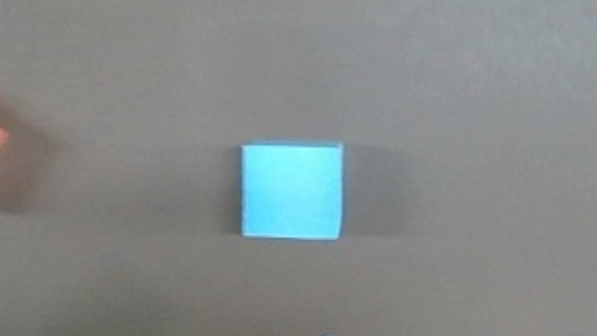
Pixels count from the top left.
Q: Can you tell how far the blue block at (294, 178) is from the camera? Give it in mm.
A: Roughly 526 millimetres
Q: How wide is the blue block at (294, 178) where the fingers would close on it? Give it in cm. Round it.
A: Roughly 6 centimetres
